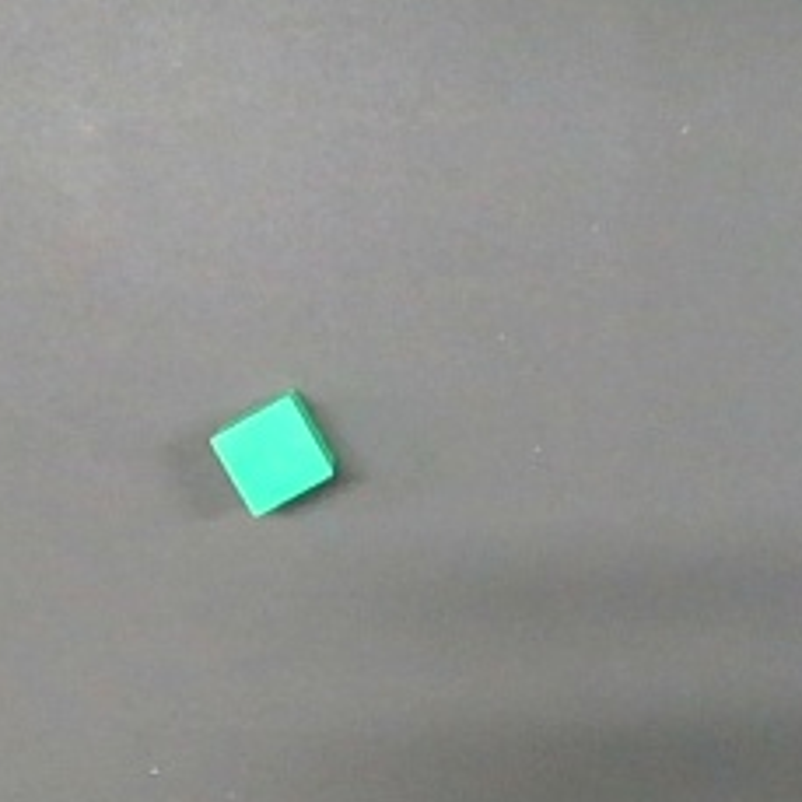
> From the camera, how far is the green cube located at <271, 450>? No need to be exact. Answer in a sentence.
It's 0.53 m away.
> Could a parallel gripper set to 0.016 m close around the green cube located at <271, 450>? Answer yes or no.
No.
